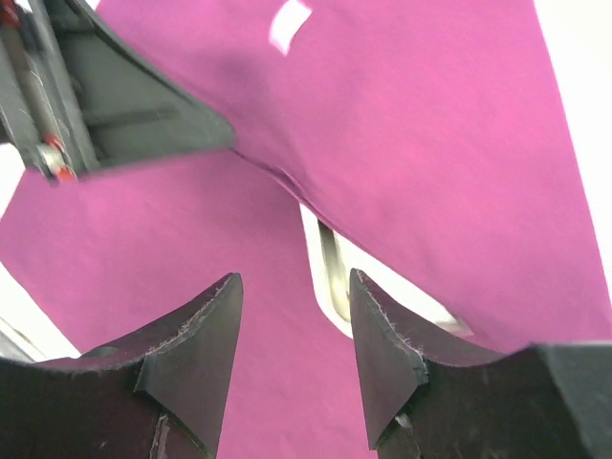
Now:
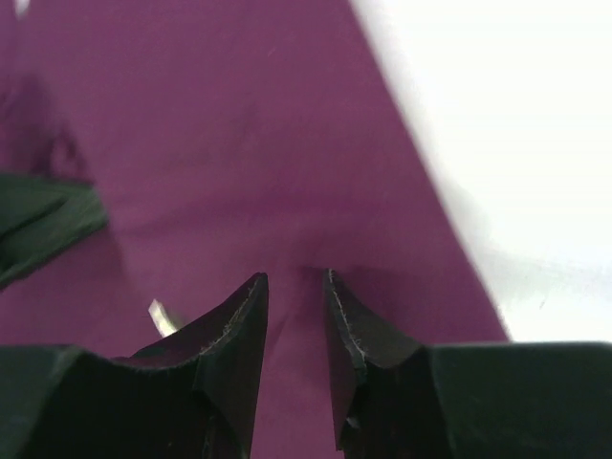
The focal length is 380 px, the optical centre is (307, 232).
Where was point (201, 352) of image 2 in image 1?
on the gripper
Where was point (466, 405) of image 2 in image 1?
on the gripper
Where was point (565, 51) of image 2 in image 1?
out of view
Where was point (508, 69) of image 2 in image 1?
out of view
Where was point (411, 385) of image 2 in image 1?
on the gripper
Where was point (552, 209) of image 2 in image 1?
out of view
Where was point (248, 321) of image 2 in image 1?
on the gripper
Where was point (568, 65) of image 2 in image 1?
out of view
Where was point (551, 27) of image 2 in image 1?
out of view
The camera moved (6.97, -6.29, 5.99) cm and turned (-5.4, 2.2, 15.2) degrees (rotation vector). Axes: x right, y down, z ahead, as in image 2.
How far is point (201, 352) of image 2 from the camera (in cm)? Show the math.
Same point in image 1: it moves with the camera, so can't triangulate
Estimated depth ≈ 7.3 cm
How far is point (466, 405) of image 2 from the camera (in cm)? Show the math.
Same point in image 1: it moves with the camera, so can't triangulate
Estimated depth ≈ 3.0 cm
